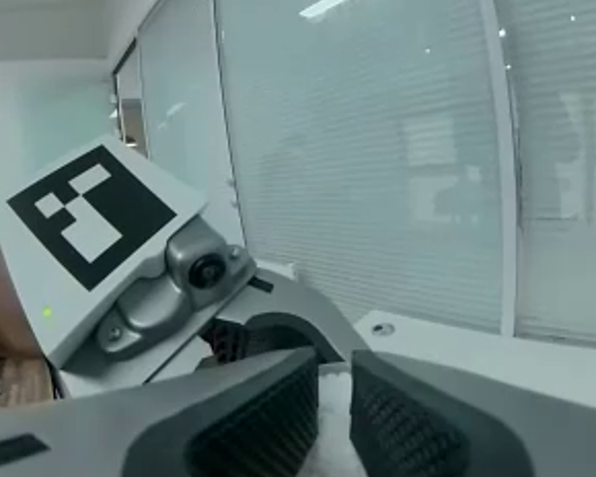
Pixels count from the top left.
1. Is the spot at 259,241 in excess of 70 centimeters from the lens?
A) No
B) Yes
B
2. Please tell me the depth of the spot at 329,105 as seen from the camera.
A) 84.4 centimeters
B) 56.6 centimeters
A
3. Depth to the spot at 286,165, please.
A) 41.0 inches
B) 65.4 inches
A
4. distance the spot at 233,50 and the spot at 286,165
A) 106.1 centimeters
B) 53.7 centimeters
B
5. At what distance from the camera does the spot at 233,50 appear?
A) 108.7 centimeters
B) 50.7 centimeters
A
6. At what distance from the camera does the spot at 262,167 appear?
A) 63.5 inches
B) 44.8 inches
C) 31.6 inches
B
